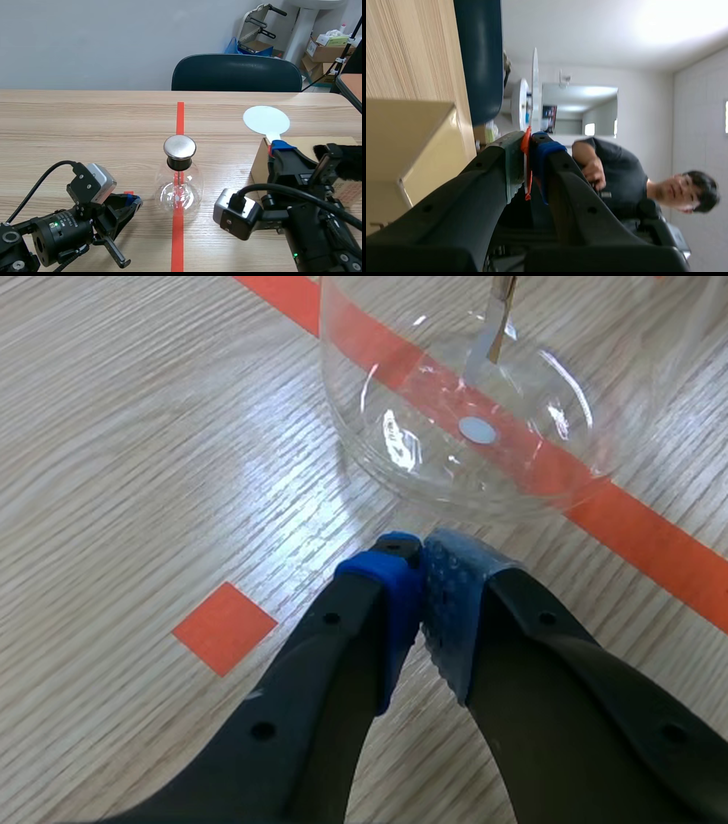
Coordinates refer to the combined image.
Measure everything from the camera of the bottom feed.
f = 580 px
**Question:** Tell me the distance between the camera and the small orange tape square at (x=224, y=626). No need to be exact.
**Answer:** Estimated at 15 cm.

**Question:** Please give distance of the small orange tape square at (x=224, y=626) from the surface at (x=74, y=333). No need to be exact.
**Answer:** I get 13 cm.

**Question:** how far apart the surface at (x=593, y=378) and the surface at (x=392, y=811)
No need to be exact.
**Answer:** I get 15 cm.

**Question:** Which is farther away in this picture, the surface at (x=593, y=378) or the surface at (x=410, y=791)?
**Answer:** Probably the surface at (x=593, y=378).

